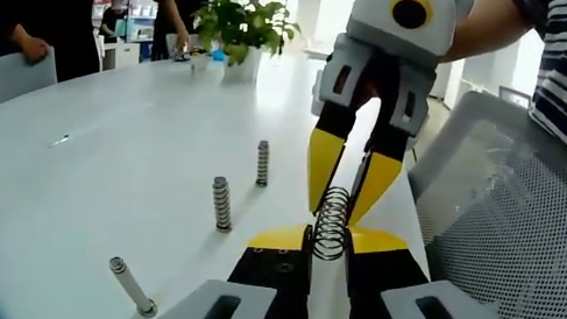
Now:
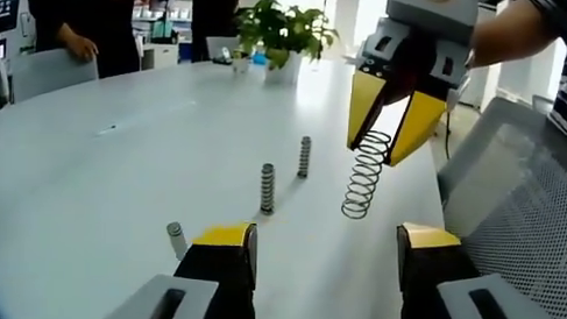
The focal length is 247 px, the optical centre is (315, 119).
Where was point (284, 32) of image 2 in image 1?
[244, 26]
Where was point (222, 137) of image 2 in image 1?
[178, 142]
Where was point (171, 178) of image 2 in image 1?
[125, 191]
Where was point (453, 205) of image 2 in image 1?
[425, 203]
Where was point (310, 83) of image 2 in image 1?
[270, 79]
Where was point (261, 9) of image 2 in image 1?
[220, 3]
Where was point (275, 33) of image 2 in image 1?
[234, 27]
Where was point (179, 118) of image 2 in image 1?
[135, 122]
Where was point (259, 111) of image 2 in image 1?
[217, 111]
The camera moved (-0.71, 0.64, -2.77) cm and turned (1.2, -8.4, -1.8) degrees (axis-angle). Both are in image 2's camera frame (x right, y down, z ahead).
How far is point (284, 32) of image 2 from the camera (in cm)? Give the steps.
Match in image 1: (244, 26)
Lens distortion: too large to triangulate
Estimated depth ≈ 85.8 cm
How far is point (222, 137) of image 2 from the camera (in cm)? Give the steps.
Match in image 1: (178, 142)
Lens distortion: too large to triangulate
Estimated depth ≈ 42.2 cm
